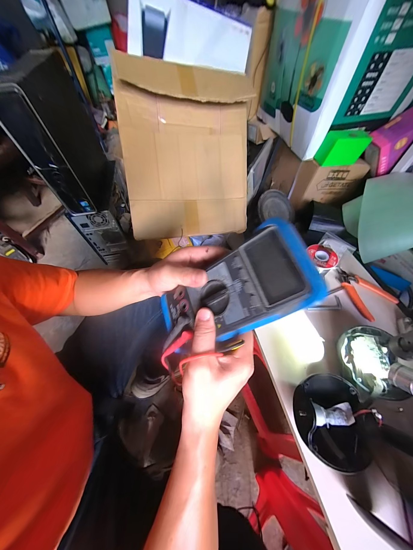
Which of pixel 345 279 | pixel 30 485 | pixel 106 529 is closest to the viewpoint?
pixel 30 485

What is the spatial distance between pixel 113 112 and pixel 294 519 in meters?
3.118

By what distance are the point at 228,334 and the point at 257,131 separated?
105.3 cm

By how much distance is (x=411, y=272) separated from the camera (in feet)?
2.280

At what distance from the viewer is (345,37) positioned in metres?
0.477

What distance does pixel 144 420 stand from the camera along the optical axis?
66.0 centimetres

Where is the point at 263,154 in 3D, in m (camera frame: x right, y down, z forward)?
(0.247, -0.524, 0.818)

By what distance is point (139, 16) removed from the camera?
0.799 meters

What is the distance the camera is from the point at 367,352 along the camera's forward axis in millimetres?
318

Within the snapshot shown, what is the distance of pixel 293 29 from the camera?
22.54 inches

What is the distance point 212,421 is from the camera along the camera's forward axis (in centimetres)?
19.9

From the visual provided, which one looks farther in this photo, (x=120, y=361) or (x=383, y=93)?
(x=383, y=93)

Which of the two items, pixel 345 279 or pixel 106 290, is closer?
pixel 106 290

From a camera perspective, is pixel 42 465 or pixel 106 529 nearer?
pixel 42 465

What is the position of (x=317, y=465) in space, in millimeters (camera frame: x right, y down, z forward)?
(160, 273, 271)

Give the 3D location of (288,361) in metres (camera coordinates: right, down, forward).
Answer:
(0.150, 0.158, 0.344)

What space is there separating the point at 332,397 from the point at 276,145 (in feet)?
3.288

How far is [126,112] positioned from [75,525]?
93.0 centimetres

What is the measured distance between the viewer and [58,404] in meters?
0.262

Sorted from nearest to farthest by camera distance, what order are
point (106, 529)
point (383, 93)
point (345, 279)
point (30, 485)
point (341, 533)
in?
point (30, 485), point (341, 533), point (106, 529), point (345, 279), point (383, 93)

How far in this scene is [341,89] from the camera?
56.8 centimetres

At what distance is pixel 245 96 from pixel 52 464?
0.851 meters

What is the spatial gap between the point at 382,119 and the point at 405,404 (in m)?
0.885
